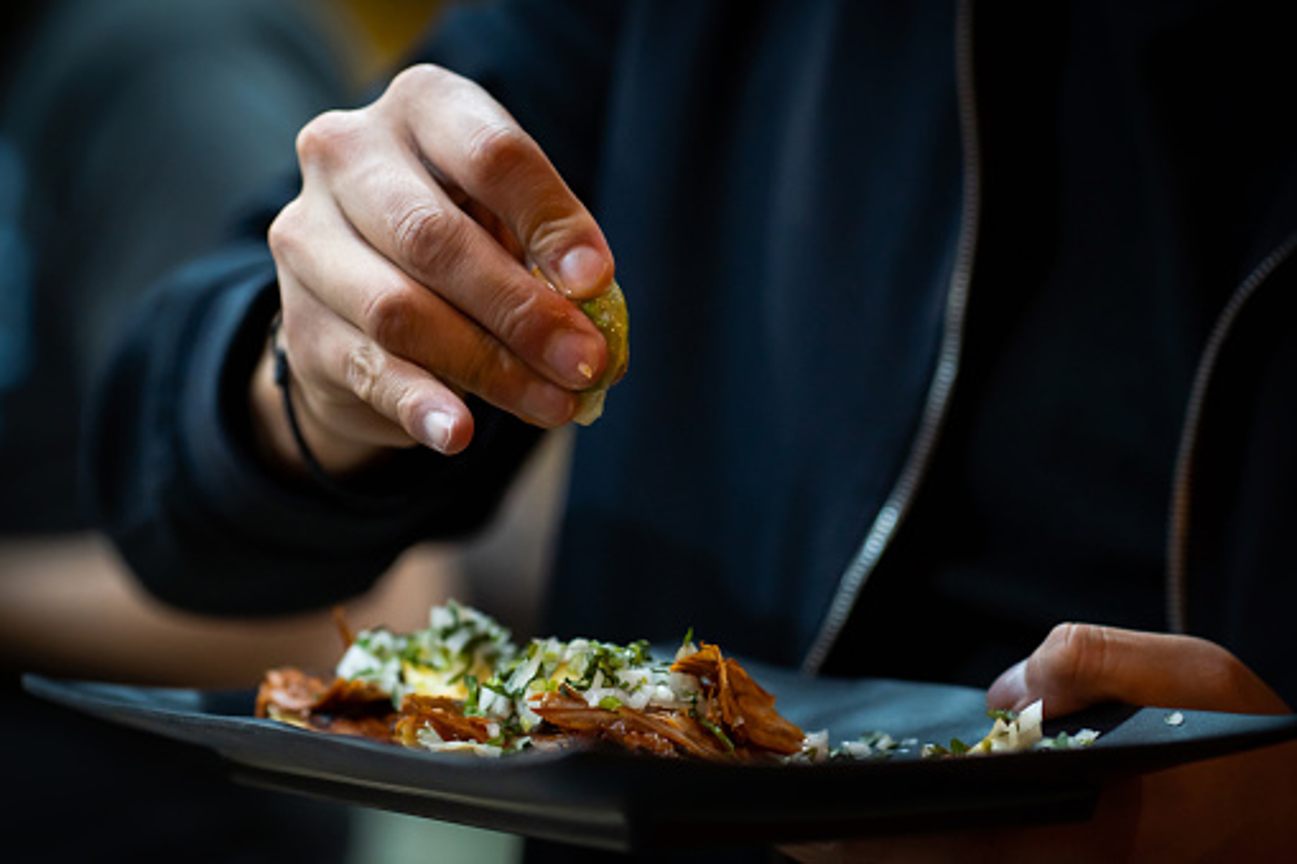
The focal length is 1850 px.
[request] depth of the lime wedge at pixel (617, 350)
[reply] about 45.7 cm
[request] how far away is the beaded bracelet at pixel (294, 414) from the camera in this shot
[reply] about 55.2 cm
[request] The lime wedge at pixel (617, 350) to the beaded bracelet at pixel (294, 414), how far?
[reply] about 13.7 cm
[request] Depth comparison between point (857, 52) and point (1203, 518): which is farther?
[reply] point (857, 52)
[request] Which object has the greater depth, point (521, 312) or point (747, 59)?
[reply] point (747, 59)
[request] Could you tell me how far apart point (857, 52) and point (1203, 518) really are?
[reply] about 21.0 cm
[request] Length of the straight line joining point (521, 312) and point (747, 59)?
[reply] about 28.1 cm
